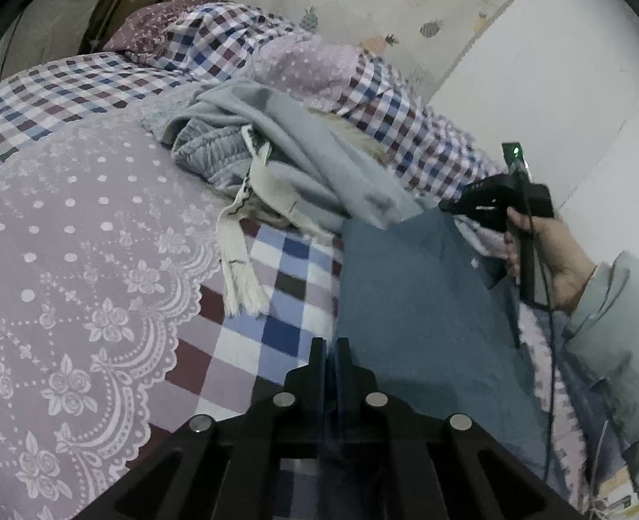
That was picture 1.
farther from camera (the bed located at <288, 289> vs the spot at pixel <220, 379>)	The bed located at <288, 289>.
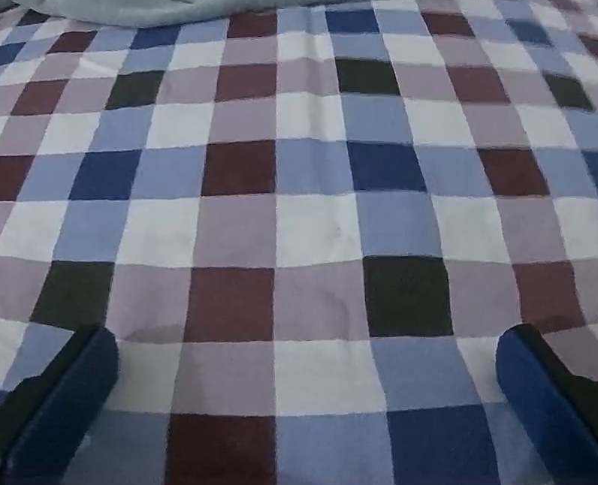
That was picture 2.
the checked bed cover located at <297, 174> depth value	15.2cm.
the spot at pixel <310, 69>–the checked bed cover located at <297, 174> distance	6.0cm.
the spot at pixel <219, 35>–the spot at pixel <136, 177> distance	9.5cm.
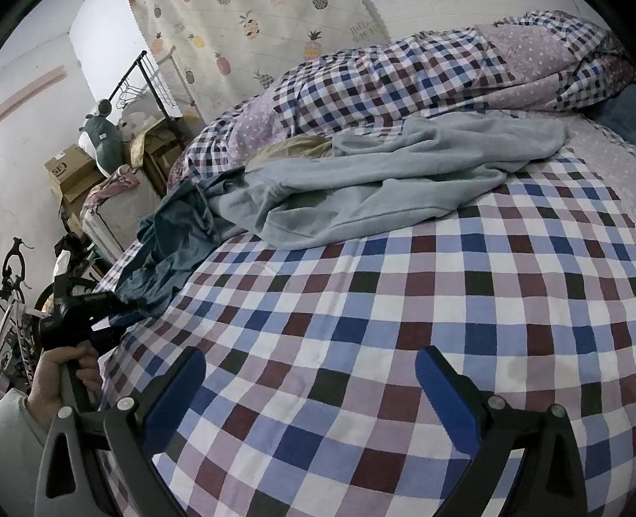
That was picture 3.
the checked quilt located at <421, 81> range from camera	48.3cm.
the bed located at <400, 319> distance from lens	18.3cm.
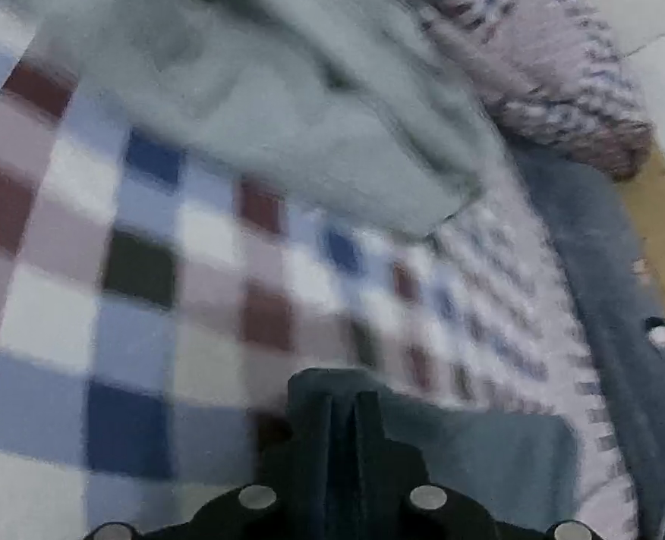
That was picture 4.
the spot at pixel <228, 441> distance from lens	12.7cm.
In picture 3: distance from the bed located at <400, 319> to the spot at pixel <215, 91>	148.1cm.
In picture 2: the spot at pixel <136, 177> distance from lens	15.4cm.
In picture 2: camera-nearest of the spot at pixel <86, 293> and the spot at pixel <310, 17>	The spot at pixel <86, 293>.
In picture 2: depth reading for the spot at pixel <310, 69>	18.5cm.
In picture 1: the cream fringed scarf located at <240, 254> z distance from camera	19.9cm.
